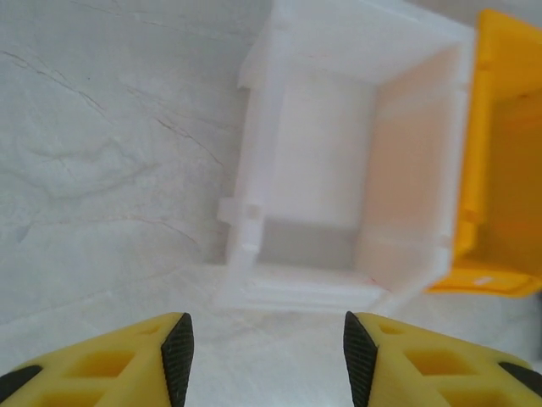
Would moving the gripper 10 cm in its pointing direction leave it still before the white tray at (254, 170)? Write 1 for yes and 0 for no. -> 0
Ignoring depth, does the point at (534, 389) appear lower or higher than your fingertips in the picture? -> In the picture, the point at (534, 389) appears lower than the fingertips.
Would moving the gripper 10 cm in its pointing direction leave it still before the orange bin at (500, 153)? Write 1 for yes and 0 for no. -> 1
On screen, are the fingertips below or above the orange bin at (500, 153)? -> In the frame, the fingertips are below the orange bin at (500, 153).
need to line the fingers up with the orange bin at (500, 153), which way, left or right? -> For the orange bin at (500, 153), it's right.
